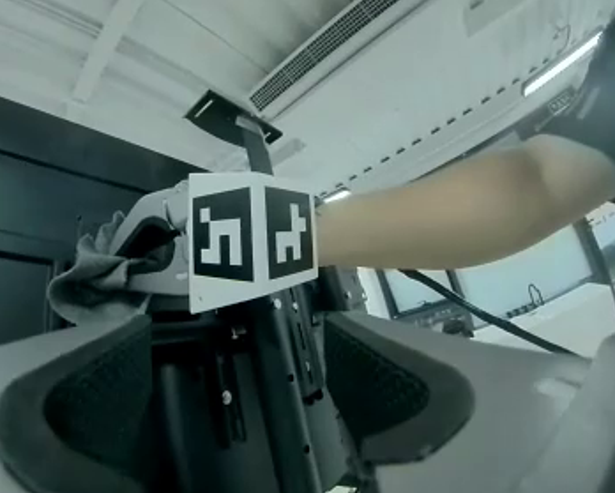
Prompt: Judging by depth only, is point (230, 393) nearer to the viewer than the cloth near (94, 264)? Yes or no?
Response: no

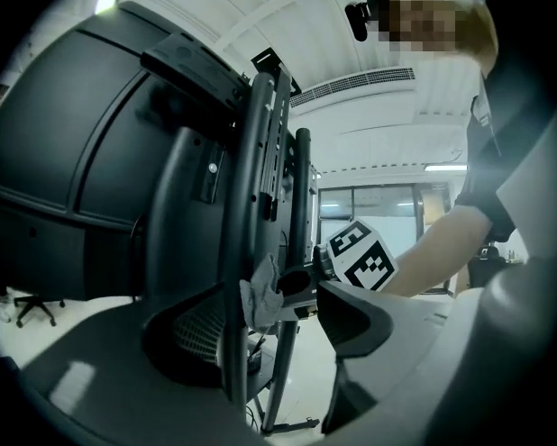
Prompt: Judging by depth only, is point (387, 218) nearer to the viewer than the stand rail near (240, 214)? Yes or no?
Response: no

